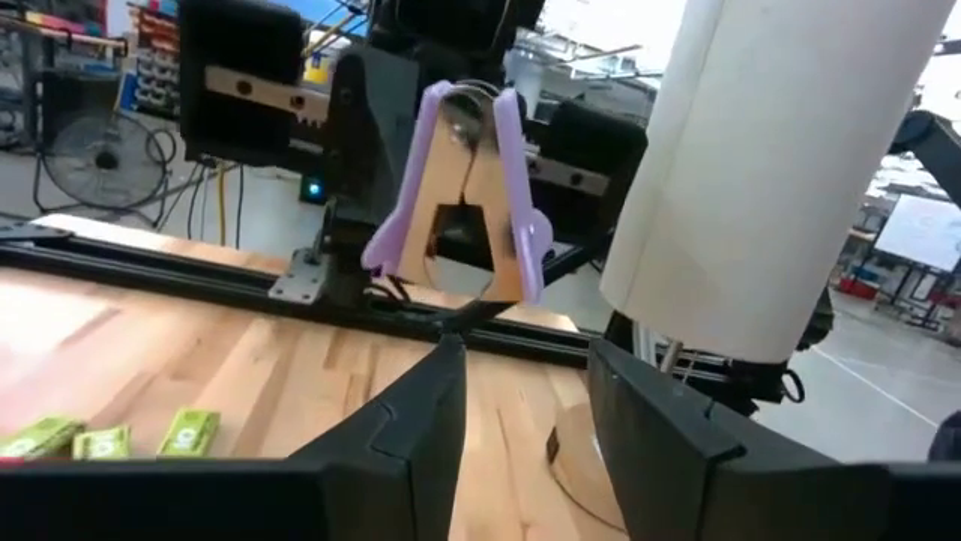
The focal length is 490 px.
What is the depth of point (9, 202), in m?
2.366
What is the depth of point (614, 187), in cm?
21.4
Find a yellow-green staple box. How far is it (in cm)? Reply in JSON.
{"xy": [191, 430], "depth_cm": 34.6}
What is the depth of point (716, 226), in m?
0.315
